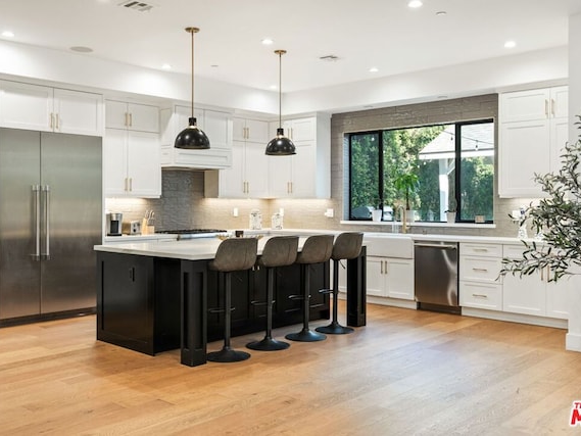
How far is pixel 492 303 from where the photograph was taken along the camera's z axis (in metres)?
6.53

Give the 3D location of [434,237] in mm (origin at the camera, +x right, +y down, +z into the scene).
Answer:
(1647, 222, 6953)

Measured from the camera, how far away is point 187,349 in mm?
4635

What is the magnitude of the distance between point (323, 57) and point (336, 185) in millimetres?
2427

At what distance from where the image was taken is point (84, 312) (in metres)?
6.74

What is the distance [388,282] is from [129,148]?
3.52 meters

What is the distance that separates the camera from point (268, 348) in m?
5.12

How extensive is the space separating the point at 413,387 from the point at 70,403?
2.20 meters

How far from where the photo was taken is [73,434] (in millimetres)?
3247

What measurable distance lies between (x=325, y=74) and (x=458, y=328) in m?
3.40

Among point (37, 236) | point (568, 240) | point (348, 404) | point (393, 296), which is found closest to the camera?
point (348, 404)

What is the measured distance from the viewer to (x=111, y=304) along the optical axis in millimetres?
5281

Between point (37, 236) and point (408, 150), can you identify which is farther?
point (408, 150)

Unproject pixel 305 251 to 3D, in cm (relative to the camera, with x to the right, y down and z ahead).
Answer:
(14, 30, 546)

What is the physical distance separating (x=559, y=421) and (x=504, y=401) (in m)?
0.38

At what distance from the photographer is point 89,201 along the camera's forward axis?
6.65 meters

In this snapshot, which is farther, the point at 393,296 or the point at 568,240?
the point at 393,296

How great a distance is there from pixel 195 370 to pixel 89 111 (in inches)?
139

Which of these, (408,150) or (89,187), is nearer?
(89,187)

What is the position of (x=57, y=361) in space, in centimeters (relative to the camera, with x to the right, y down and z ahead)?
(-182, 112, 475)

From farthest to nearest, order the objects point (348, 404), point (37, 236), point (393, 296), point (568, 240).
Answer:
point (393, 296), point (37, 236), point (568, 240), point (348, 404)

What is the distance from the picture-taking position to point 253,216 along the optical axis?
8.92m

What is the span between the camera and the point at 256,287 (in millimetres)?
5681
